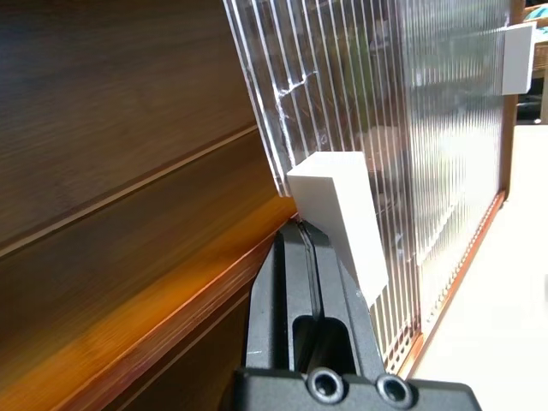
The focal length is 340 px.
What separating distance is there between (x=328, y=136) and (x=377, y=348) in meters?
0.077

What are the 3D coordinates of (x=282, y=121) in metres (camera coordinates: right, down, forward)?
(0.002, -0.027, 0.105)

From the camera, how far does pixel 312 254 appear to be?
3.50 inches

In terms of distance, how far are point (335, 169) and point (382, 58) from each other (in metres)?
0.077

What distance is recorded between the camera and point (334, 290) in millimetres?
77

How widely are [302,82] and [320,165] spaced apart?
0.028 metres

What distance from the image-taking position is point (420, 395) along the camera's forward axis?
0.191ft

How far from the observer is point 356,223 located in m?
0.103

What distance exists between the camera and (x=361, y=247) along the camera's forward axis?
0.348ft

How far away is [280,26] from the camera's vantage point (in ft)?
0.323

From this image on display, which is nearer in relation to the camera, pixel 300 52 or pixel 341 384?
pixel 341 384

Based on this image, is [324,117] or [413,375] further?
[413,375]

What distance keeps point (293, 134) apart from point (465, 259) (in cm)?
27.7

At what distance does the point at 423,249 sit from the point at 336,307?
0.515ft

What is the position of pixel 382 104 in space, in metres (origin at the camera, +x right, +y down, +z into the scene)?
(0.048, -0.046, 0.151)

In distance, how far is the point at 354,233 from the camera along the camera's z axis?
0.103m

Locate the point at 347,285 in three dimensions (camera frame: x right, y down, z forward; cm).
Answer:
(1.7, 1.9, 8.0)

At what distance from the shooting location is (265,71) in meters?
0.097

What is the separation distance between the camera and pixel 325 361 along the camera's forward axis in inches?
2.84

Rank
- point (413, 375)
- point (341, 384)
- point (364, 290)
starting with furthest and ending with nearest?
point (413, 375), point (364, 290), point (341, 384)

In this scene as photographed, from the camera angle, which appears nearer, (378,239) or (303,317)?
(303,317)

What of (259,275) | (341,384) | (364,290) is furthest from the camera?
(364,290)
